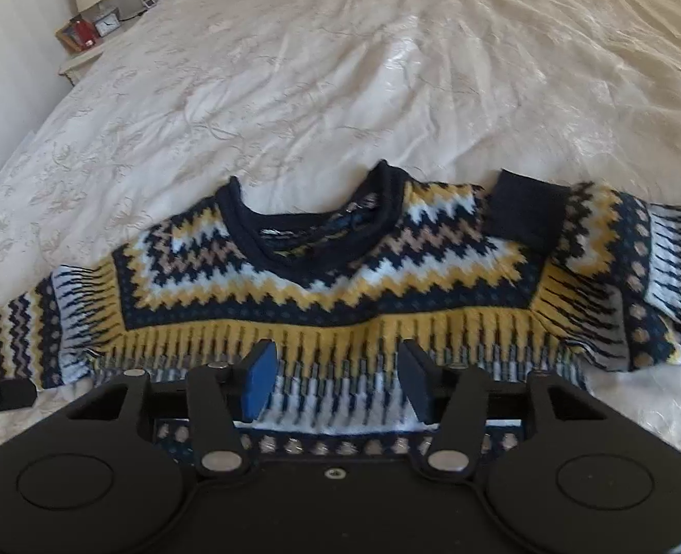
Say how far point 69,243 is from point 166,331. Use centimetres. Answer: approximately 22.3 centimetres
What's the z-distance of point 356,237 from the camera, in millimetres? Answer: approximately 307 millimetres
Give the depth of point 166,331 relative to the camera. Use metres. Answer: approximately 0.300 metres
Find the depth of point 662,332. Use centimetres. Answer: approximately 18.5 centimetres
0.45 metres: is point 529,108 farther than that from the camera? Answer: no
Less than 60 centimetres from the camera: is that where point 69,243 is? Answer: yes
